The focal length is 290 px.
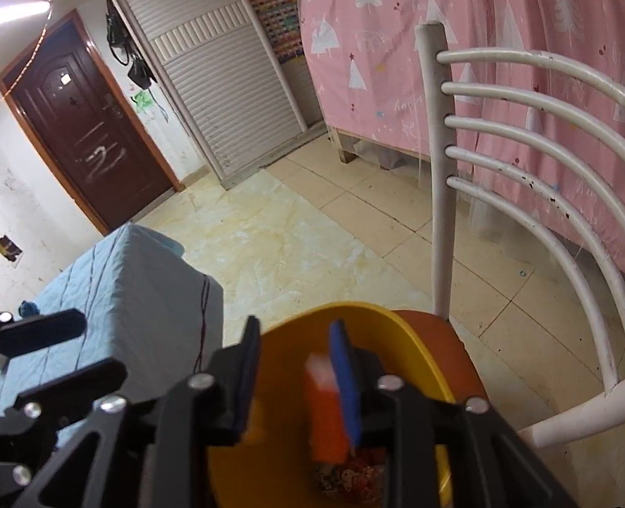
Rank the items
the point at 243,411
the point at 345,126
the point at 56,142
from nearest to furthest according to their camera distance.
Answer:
1. the point at 243,411
2. the point at 345,126
3. the point at 56,142

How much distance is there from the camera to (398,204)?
1.320 m

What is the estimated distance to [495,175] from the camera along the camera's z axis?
0.805 metres

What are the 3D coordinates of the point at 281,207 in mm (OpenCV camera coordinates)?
(-171, -258, 1618)

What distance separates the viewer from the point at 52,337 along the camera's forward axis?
0.100m

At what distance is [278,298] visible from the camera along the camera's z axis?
1169mm

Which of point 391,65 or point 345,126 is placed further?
point 345,126

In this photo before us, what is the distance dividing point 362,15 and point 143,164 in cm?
211.1

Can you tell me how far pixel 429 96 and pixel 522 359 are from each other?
81.6 centimetres

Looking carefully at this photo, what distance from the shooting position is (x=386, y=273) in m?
1.078

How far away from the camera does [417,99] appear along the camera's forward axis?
3.135 ft

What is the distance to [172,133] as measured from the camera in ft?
6.926

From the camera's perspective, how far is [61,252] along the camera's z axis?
176.2cm

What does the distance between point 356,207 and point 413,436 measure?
138.6 cm

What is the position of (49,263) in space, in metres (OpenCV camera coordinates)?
(-1.972, 0.058, 1.532)

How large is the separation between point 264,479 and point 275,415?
9.0 cm

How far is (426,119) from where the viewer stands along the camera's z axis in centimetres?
97.1

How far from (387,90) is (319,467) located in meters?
1.245

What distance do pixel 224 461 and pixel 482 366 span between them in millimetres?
786

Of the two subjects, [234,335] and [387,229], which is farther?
[387,229]

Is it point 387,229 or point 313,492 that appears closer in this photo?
point 313,492

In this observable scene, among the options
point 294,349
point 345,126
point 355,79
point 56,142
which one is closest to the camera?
point 294,349

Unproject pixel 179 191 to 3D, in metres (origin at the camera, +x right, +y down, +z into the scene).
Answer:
(-1.178, -0.560, 2.371)
